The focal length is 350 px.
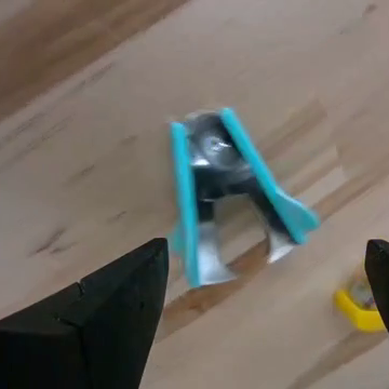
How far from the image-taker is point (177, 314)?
14.7 cm

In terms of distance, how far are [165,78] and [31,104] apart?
0.121ft

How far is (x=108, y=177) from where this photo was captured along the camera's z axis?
114mm

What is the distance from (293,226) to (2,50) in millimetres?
97

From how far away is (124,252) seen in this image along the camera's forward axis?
0.417ft

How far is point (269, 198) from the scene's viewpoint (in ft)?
0.38

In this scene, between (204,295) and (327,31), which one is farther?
(204,295)

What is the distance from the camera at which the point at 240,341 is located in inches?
6.53

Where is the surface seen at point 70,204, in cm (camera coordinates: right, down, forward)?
(-3.8, 0.3, 11.4)

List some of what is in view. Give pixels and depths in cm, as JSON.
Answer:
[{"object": "teal-handled metal staple remover", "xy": [227, 190], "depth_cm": 11.2}]

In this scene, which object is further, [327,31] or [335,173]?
[335,173]

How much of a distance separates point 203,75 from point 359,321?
0.13m

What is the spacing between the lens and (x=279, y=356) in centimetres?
18.0

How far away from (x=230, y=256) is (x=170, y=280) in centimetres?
2.6

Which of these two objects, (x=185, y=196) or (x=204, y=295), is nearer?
(x=185, y=196)

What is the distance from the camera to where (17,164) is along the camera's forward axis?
10.5 cm

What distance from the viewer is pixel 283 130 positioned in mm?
121

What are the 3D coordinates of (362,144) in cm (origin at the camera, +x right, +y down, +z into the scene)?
(6.7, -2.0, 13.3)
